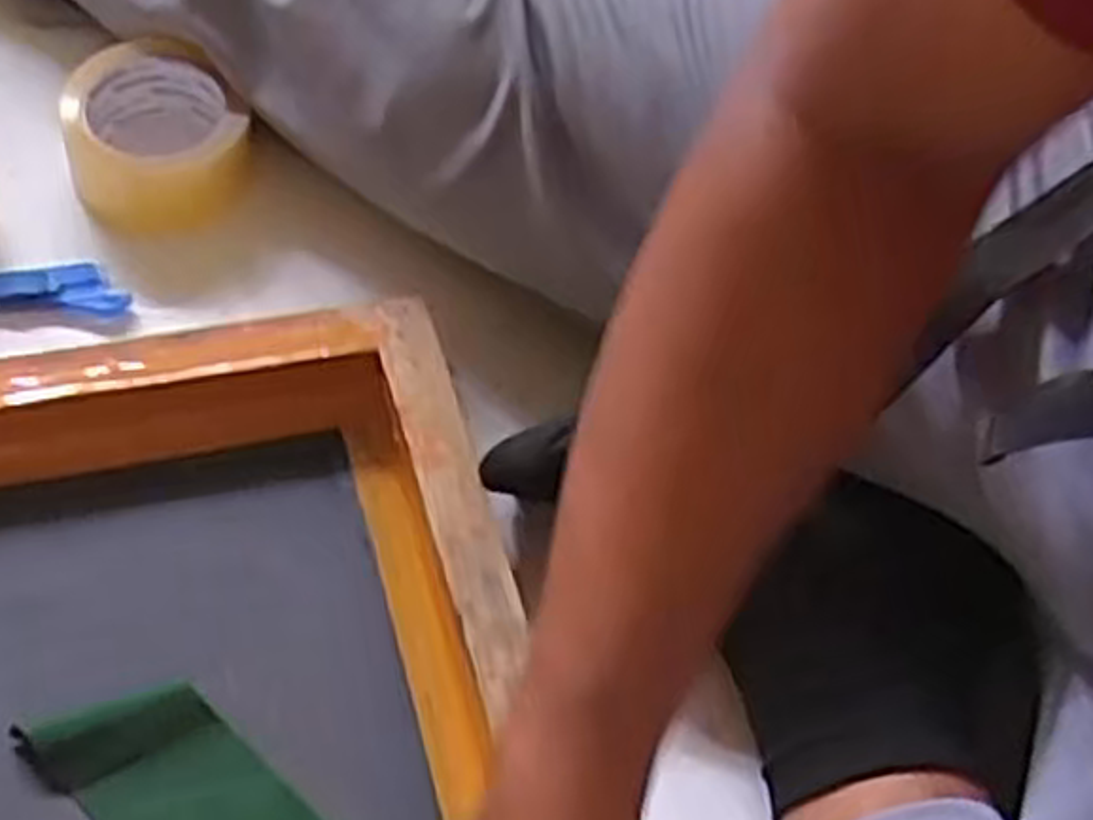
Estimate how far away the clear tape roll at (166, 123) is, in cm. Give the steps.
Endpoints: (154, 37), (154, 232)
Real span: about 10.9 cm
Apparent span = 232 - 37 = 195 px
Focal length: about 1320 px
Depth = focal length * real span / apparent span = 1320 * 10.9 / 195 = 73.8 cm
